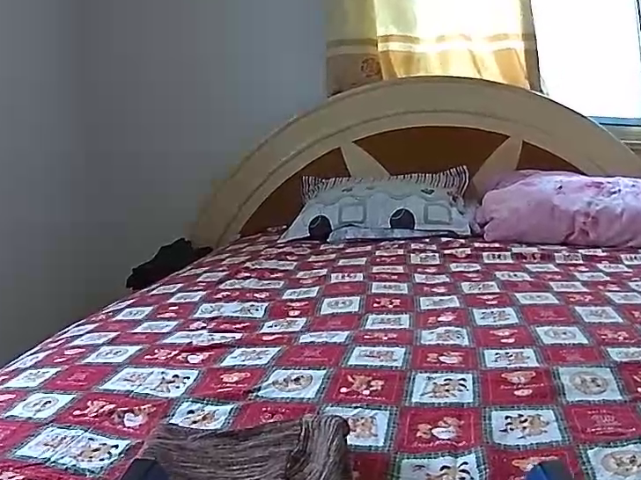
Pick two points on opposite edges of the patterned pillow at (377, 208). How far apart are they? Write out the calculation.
Physical size ≈ 54.4 cm
Endpoints: (299, 213), (464, 204)
Apparent size = √((464 - 299)² + (213 - 204)²) = 165 px
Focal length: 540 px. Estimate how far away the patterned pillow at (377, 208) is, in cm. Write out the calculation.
Depth = focal length × physical size / apparent size = 540 × 54.4 / 165 = 178.0 cm
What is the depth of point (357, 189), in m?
1.737
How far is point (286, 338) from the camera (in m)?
0.864
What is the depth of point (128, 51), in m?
2.003
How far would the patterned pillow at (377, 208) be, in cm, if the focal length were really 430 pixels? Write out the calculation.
Depth = focal length × physical size / apparent size = 430 × 54.4 / 165 = 141.8 cm
